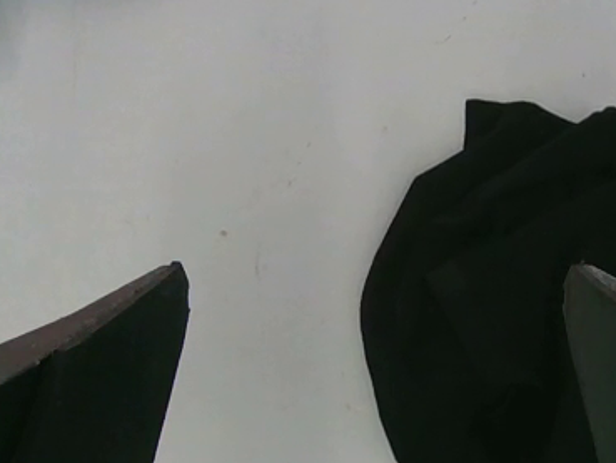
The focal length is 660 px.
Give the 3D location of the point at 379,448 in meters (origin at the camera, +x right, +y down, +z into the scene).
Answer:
(0.044, 0.133, 0.405)

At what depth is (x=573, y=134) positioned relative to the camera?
385 millimetres

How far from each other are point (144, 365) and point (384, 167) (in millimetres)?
343

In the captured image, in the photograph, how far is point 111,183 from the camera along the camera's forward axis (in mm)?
496

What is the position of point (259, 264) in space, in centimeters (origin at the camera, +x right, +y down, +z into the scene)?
(-3.3, 2.2, 45.5)

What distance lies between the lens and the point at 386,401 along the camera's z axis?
393mm

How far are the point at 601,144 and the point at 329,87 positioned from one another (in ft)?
0.65

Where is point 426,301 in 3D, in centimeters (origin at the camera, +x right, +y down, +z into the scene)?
(7.1, 4.2, 39.1)

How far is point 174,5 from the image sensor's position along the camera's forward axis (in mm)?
528

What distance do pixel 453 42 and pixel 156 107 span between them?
228 millimetres

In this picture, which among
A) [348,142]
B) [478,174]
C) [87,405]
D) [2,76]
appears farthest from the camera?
[2,76]

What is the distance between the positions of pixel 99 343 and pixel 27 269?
1.368 feet

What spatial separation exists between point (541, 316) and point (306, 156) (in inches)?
7.90

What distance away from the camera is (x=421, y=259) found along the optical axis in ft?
1.32

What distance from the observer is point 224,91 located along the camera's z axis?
0.50 meters

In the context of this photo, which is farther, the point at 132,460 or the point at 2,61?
the point at 2,61

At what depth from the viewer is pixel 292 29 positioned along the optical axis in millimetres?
499

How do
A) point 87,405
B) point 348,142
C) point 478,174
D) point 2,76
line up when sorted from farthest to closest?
1. point 2,76
2. point 348,142
3. point 478,174
4. point 87,405

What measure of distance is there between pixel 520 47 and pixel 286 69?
0.17 m

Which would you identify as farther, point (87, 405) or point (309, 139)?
point (309, 139)

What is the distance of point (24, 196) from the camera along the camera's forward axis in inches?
20.02

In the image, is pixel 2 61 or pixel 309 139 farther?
pixel 2 61

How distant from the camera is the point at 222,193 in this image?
475 millimetres
